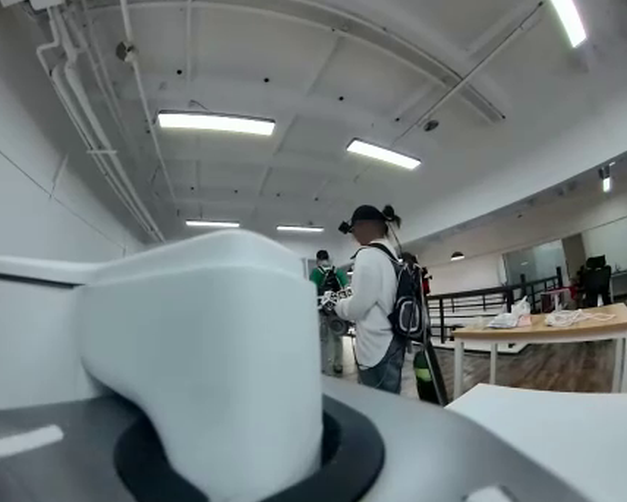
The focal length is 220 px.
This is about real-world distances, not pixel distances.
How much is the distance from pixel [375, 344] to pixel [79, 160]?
11.5 ft.
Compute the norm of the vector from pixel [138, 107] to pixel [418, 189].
16.0 ft.
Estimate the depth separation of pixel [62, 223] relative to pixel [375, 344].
1.5 ft.
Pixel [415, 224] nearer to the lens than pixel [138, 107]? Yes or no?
No.
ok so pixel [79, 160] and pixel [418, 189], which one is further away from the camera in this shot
Pixel [418, 189].
